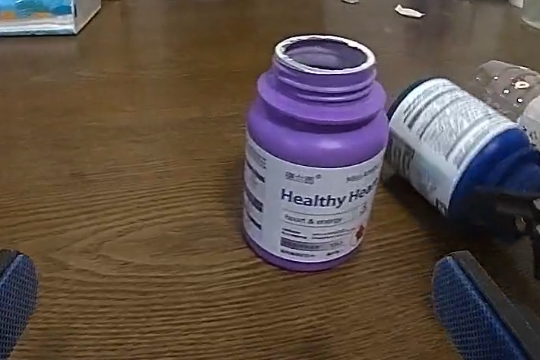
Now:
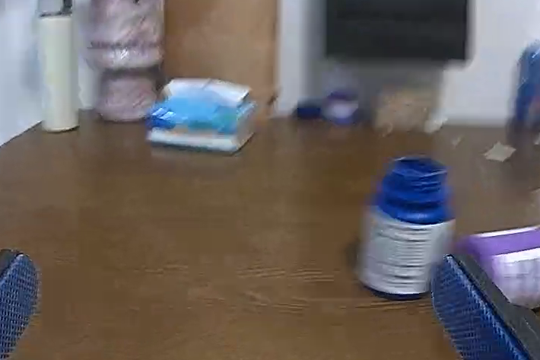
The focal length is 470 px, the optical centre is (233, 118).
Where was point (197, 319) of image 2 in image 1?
hidden
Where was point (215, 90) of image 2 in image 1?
out of view
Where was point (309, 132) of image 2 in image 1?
out of view
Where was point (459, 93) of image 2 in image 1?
out of view
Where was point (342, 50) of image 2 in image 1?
out of view
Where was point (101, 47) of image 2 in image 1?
out of view
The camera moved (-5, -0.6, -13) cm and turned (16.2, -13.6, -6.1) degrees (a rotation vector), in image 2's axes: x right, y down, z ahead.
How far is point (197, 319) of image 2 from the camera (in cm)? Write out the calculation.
Same point in image 1: hidden, so can't triangulate
Estimated depth ≈ 30.4 cm
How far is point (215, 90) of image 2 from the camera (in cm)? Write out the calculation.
Same point in image 1: out of view, so can't triangulate
Estimated depth ≈ 69.4 cm
